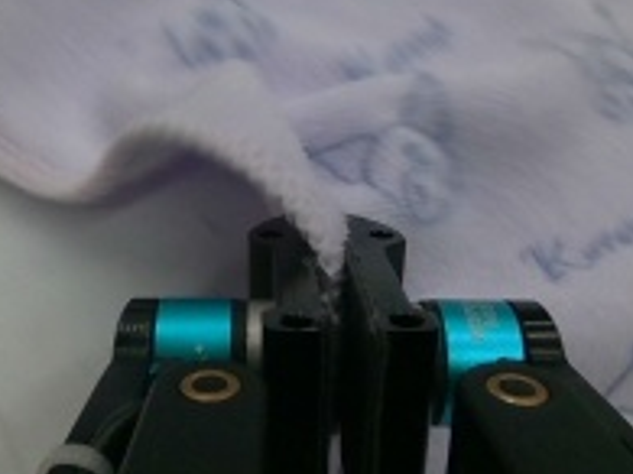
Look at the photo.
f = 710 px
Operator: Distance between the surface at <339, 173> and the surface at <426, 365> please
Robot: ~4.6cm
Operator: How far away from the viewer does the surface at <34, 8> sit?
Robot: ~13.4cm
Operator: Depth of the surface at <95, 407> from the viewer?
Robot: ~7.3cm
